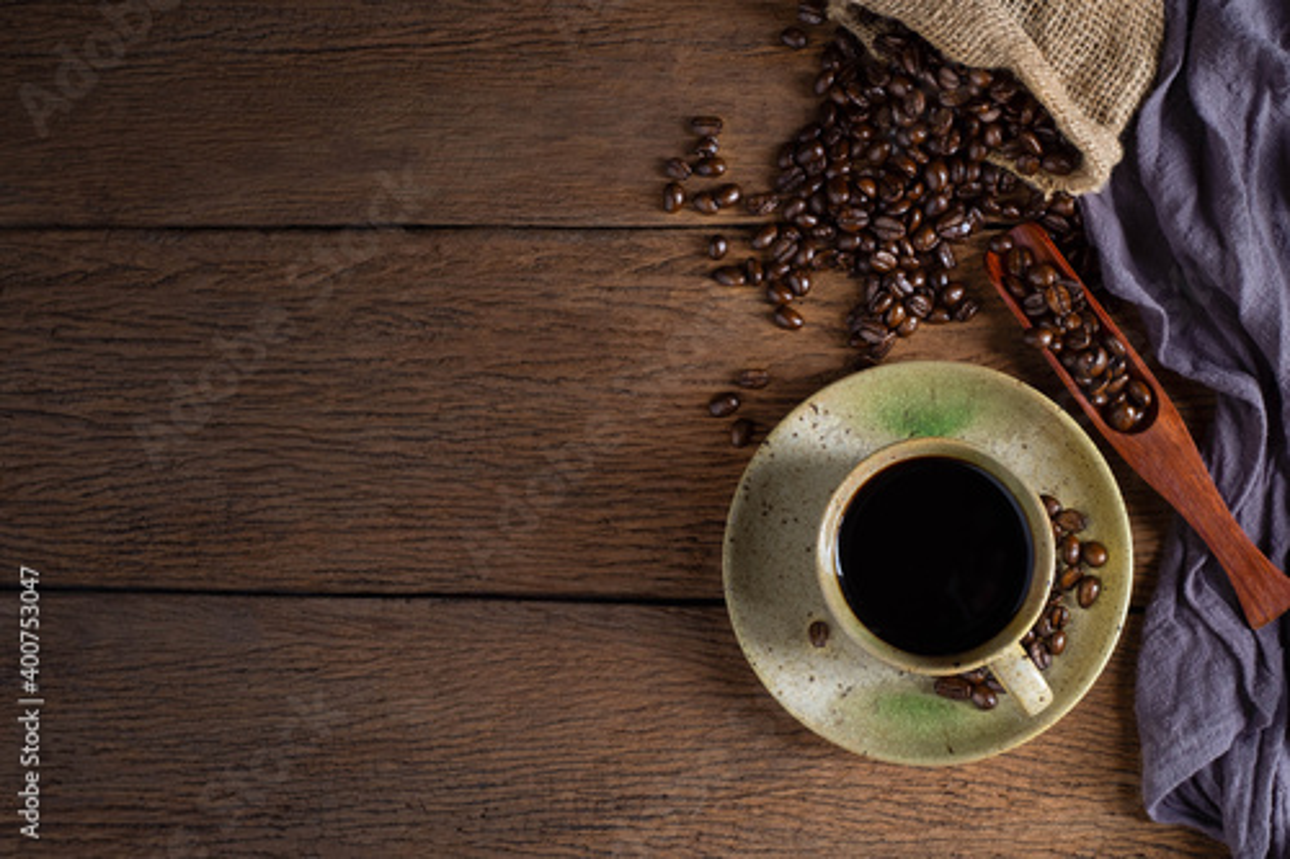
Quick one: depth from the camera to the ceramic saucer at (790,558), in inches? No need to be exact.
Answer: Close to 26 in.
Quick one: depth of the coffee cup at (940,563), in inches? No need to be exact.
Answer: Close to 24 in.
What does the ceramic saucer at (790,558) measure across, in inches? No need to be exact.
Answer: I'd estimate 6 in.
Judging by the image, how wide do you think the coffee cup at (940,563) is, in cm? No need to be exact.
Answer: It's about 9 cm across.
